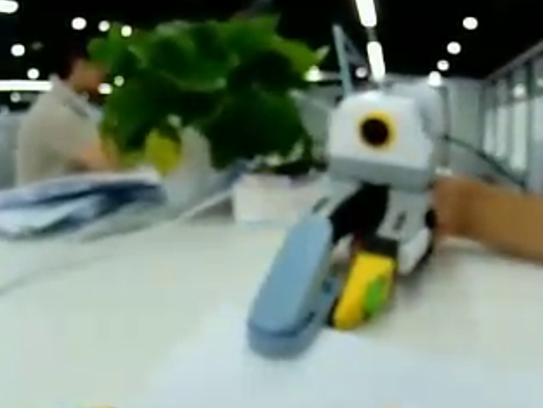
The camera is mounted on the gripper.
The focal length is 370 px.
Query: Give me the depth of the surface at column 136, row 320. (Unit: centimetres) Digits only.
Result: 19.2
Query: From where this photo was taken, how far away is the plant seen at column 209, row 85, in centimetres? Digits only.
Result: 34.6
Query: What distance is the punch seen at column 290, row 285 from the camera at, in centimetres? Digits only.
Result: 15.8
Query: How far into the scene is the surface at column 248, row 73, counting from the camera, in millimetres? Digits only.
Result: 427
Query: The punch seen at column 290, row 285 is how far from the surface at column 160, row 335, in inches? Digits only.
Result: 3.0
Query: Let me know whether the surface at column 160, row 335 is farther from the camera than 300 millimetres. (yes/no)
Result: No
